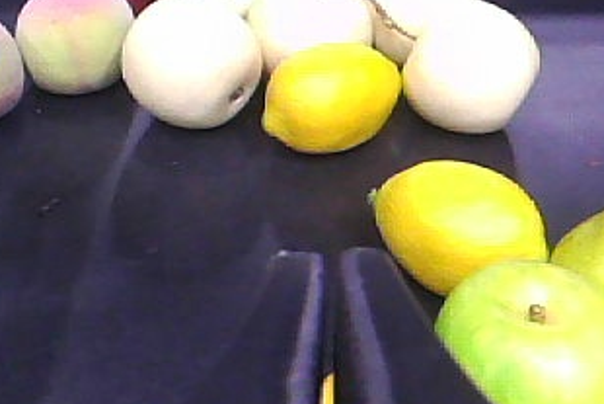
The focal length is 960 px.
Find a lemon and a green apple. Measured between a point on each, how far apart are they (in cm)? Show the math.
Lemon: pixel (453, 219), depth ≈ 45.3 cm
Green apple: pixel (530, 328), depth ≈ 37.3 cm
Difference in the image plane ≈ 3.6 cm
Depth difference = 45.3 - 37.3 = 8.0 cm
Total distance = √(difference in the image plane² + depth difference²) = √(3.6² + 8.0²) = 8.8 cm
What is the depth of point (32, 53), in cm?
61.5
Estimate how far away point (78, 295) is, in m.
0.48
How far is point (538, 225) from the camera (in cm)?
46.2
